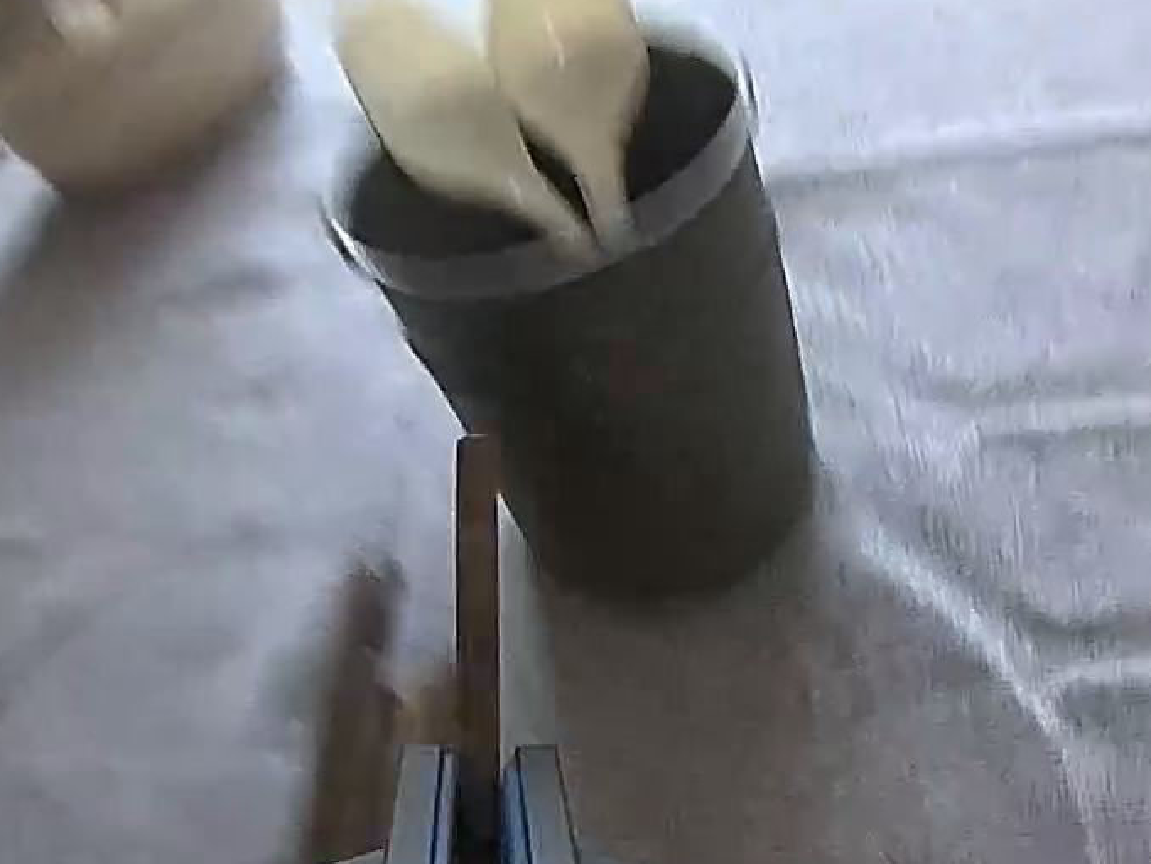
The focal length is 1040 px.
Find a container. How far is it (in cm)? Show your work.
Pixel: (638, 383)
Edge pixels: (456, 408), (784, 270)
Span in the image = sqrt((784 - 456)^2 + (408 - 270)^2) = 356 px
Actual span: about 6.8 cm
Depth = focal length * actual span / span in the image = 1040 * 6.8 / 356 = 19.9 cm
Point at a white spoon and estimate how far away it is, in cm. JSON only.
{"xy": [424, 86], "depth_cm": 19.8}
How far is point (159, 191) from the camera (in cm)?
46.9
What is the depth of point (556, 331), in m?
0.17
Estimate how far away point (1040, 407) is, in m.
0.22
